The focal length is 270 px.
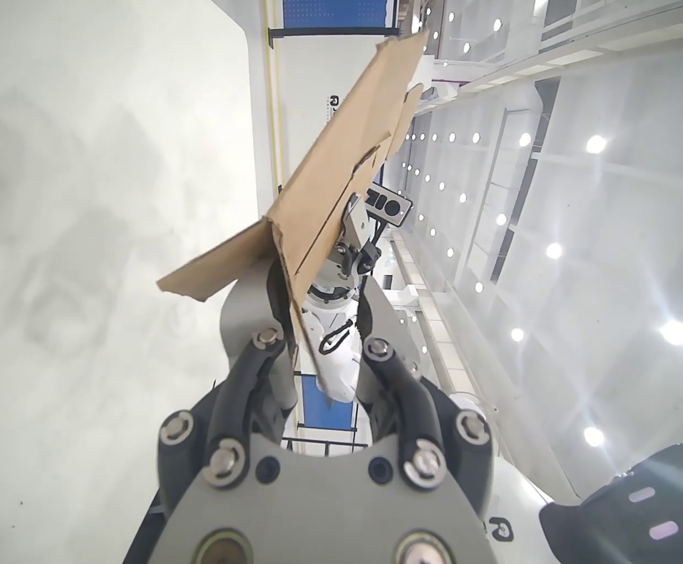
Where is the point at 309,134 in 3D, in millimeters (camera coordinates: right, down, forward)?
(-328, -1535, 2724)

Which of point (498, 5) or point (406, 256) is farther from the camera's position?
point (406, 256)

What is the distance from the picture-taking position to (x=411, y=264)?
6986 millimetres

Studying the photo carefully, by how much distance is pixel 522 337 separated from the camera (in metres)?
4.18

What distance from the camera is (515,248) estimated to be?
4.33m

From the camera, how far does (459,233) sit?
5.80 meters

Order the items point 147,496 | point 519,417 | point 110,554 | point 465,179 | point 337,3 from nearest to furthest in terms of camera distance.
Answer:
point 110,554, point 147,496, point 337,3, point 519,417, point 465,179

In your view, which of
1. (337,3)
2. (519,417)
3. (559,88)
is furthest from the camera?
(519,417)

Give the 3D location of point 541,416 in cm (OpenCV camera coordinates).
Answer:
(292.7, 195.8, 380.2)

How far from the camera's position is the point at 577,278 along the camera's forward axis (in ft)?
10.91

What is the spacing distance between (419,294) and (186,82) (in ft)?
21.83

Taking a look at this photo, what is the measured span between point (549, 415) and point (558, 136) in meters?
3.84

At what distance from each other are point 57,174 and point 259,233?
21.3 centimetres

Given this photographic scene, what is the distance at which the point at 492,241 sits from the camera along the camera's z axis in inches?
193.00

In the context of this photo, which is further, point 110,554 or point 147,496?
point 147,496

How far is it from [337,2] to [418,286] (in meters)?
5.53

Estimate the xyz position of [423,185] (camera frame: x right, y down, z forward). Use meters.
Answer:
(2.111, -2.465, 6.842)

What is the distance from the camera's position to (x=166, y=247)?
317 mm

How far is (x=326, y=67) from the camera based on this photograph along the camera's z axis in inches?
96.14

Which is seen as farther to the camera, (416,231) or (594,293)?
(416,231)

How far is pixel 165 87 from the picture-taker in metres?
0.28

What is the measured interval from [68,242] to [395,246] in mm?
7234

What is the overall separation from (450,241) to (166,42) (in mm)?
6317
